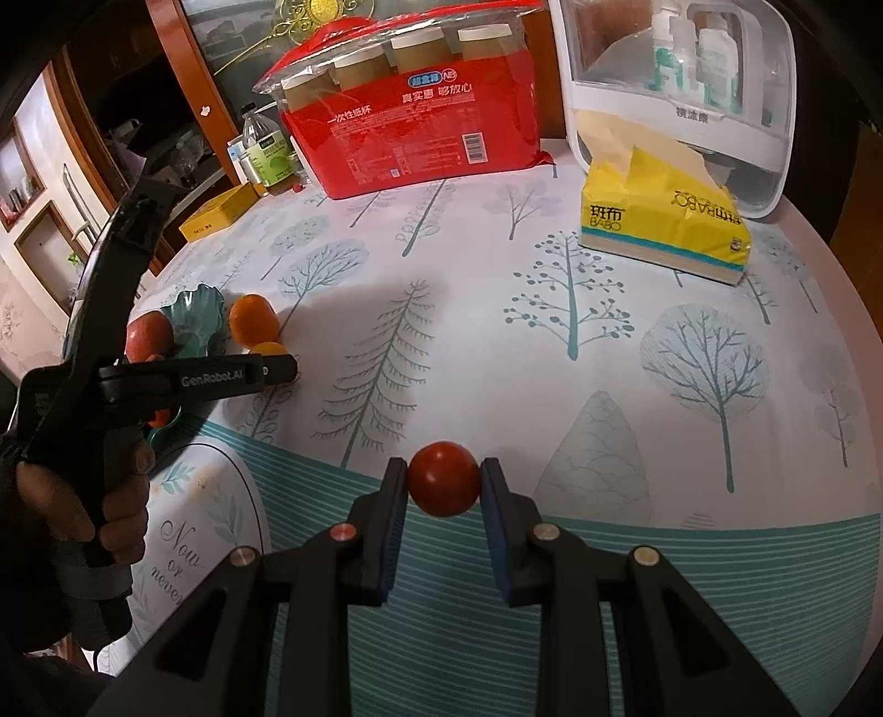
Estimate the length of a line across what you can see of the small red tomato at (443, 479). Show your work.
Real size ≈ 2.8 cm
Opposite edges: (443, 441), (443, 517)
Apparent size = 517 − 441 = 76 px
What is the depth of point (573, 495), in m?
0.142
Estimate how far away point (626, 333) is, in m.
0.183
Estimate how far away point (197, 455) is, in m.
0.206
